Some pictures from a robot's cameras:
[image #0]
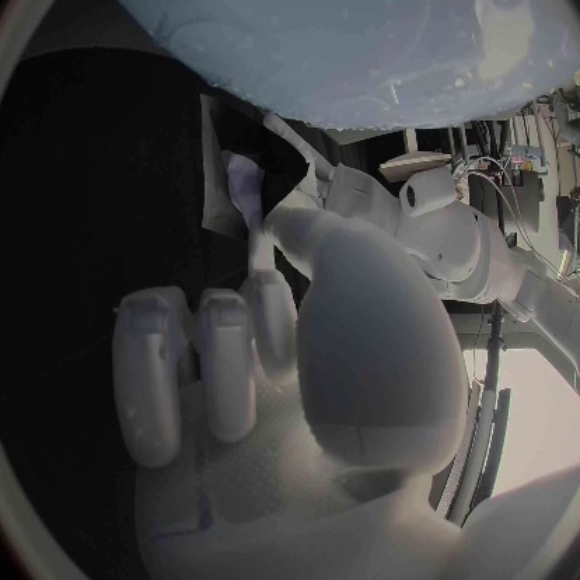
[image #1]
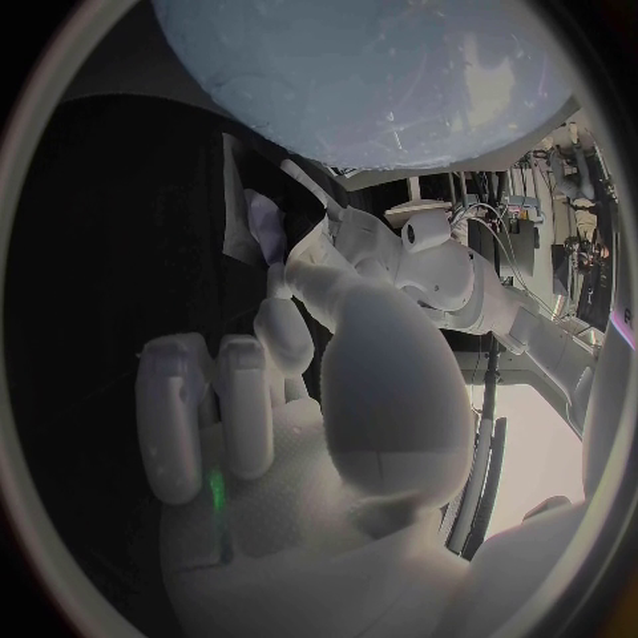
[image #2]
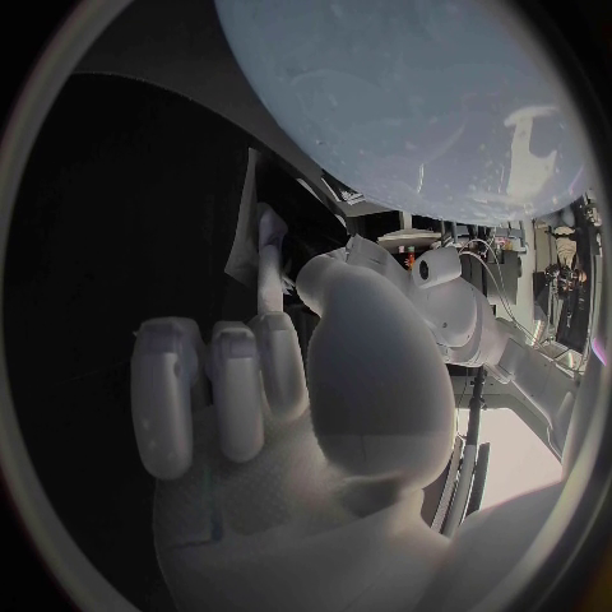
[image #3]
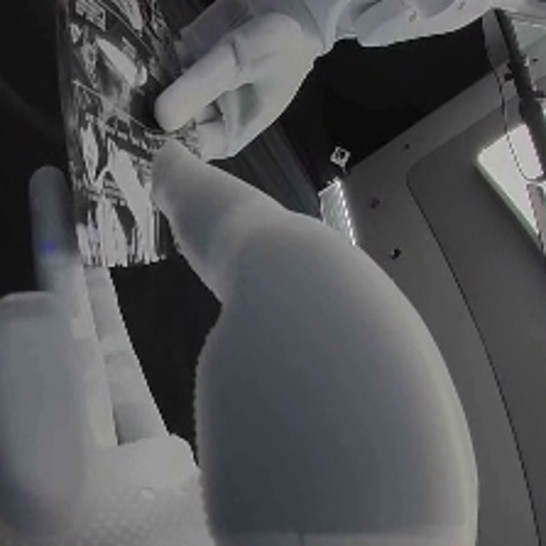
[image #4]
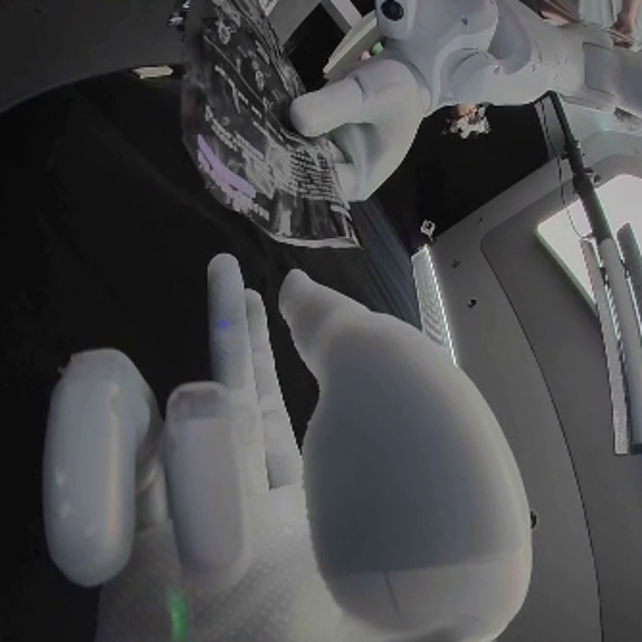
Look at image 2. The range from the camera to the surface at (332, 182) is 353 millimeters.
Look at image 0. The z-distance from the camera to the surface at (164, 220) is 432 millimeters.
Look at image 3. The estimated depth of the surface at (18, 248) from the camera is 445 millimeters.
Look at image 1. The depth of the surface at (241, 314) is 609 millimeters.
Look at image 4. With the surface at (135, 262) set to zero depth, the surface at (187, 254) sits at 119 millimeters.
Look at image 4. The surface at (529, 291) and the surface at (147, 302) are 2363 millimeters apart.
